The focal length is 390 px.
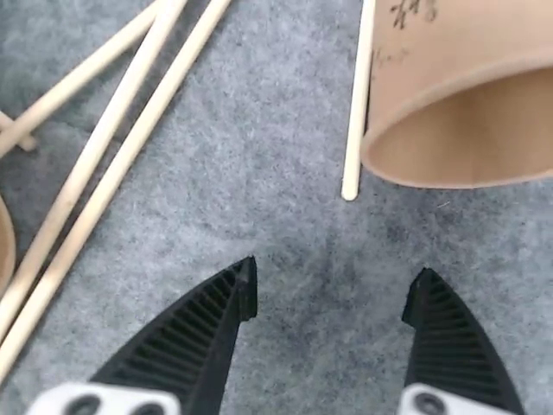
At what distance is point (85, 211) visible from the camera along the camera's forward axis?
13.1 cm

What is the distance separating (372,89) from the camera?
108 millimetres

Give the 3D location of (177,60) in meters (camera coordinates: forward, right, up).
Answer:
(0.139, -0.038, 0.052)

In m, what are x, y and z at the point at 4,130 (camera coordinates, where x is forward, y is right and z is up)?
(0.133, -0.095, 0.026)

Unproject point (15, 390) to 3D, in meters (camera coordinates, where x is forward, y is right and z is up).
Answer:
(0.129, -0.090, -0.061)

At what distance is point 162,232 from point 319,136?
6.6 centimetres

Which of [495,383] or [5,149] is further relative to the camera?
[5,149]

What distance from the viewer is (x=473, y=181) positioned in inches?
5.32

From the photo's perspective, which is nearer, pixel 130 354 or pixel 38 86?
pixel 130 354

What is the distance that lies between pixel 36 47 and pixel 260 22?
81 mm

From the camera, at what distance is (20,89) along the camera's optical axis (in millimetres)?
138

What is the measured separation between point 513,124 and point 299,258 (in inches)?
3.43

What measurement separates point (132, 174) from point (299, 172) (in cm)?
5.9

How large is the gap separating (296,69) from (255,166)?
0.04 meters

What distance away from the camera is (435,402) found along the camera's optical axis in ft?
0.25

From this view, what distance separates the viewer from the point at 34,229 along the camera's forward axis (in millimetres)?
134

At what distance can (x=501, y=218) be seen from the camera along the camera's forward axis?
0.14m

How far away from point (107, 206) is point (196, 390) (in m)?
0.08

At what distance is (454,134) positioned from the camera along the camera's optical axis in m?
0.14

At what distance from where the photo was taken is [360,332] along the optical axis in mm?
137

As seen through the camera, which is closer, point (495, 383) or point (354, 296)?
point (495, 383)
